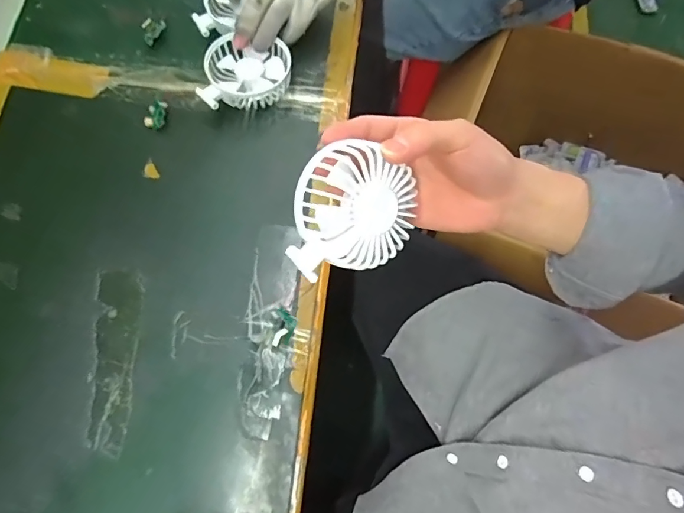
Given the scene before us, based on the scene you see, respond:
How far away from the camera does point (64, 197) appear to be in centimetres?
45.3

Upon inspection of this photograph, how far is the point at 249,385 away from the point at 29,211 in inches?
11.33

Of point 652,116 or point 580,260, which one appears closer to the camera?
point 580,260

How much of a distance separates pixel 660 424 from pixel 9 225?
0.591 meters

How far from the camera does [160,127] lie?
468 mm

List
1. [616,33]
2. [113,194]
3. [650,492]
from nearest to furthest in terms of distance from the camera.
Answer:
[650,492] → [113,194] → [616,33]

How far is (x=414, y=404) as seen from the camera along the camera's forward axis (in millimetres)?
522

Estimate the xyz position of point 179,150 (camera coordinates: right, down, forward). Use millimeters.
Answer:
(-172, -113, 469)

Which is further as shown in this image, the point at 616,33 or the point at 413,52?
the point at 616,33

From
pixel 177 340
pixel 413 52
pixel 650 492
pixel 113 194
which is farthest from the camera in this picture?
pixel 413 52

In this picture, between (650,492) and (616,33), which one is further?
(616,33)

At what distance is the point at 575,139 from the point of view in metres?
0.981

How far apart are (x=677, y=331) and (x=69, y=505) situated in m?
0.501

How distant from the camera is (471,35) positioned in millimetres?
759

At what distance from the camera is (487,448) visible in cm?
43.0

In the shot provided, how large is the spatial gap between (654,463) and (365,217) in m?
0.270

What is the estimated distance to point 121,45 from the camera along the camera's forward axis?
0.506 meters

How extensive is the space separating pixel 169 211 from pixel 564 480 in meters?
0.441

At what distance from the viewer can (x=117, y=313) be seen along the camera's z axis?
1.378ft

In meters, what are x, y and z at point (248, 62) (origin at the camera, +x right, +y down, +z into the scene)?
(-0.101, -0.208, 0.475)

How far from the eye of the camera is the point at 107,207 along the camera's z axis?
1.482 ft

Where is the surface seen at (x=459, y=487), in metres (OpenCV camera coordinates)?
(0.119, 0.233, 0.446)

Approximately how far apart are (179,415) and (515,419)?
0.308m
